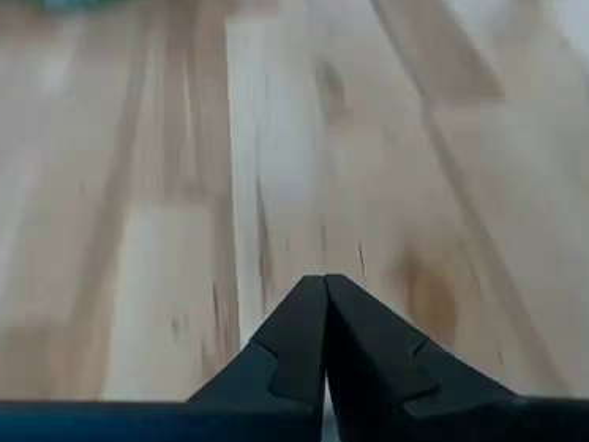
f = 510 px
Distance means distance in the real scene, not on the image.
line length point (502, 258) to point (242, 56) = 0.171 m
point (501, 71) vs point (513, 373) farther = point (501, 71)
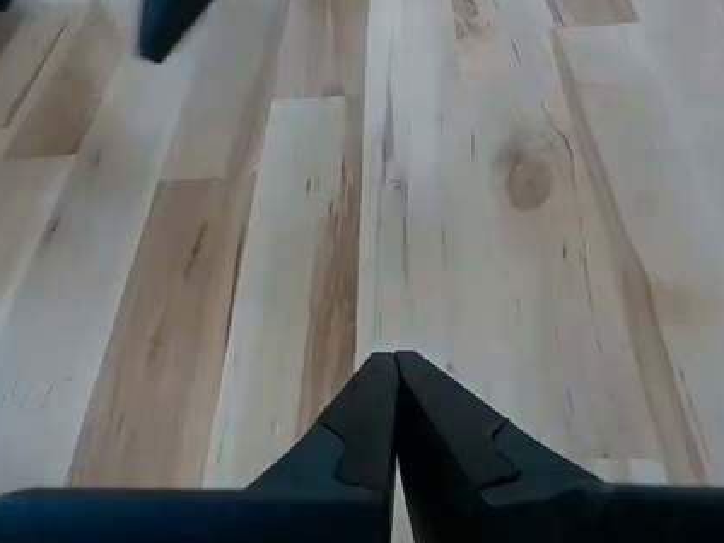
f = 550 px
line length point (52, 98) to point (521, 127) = 0.230 m
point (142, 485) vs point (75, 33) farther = point (75, 33)
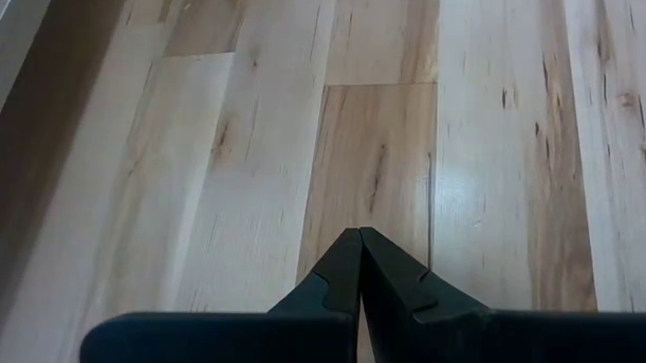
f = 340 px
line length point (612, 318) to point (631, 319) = 0.002 m
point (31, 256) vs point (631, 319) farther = point (31, 256)
